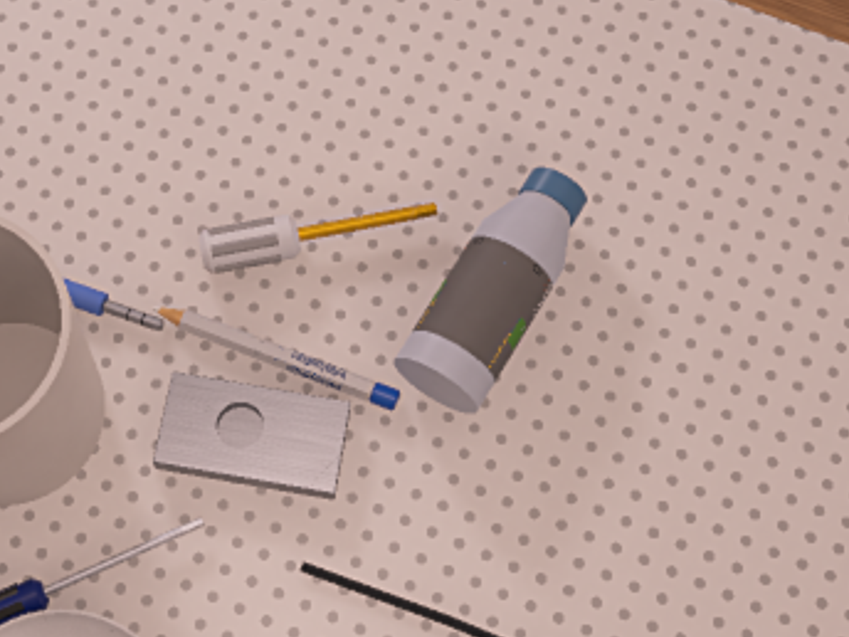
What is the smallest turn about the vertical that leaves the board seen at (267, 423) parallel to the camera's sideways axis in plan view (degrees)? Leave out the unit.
9

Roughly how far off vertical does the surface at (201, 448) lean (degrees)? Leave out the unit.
90

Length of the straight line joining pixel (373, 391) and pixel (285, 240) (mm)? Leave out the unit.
82

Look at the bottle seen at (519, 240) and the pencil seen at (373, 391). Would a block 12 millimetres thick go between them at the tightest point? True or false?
false

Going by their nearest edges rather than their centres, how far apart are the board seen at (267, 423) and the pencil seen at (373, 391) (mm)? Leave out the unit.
5

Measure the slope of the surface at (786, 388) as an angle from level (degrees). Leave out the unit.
0

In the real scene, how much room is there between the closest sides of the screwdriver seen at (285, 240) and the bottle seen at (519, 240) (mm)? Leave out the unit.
22

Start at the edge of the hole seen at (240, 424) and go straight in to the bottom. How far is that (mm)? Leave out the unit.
10

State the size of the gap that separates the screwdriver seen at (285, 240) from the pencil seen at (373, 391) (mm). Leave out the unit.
20

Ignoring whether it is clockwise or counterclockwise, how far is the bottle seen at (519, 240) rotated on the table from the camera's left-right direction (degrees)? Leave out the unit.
59

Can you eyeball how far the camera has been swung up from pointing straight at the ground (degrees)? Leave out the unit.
19

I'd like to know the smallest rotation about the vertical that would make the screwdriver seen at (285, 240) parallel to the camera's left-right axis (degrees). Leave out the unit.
13

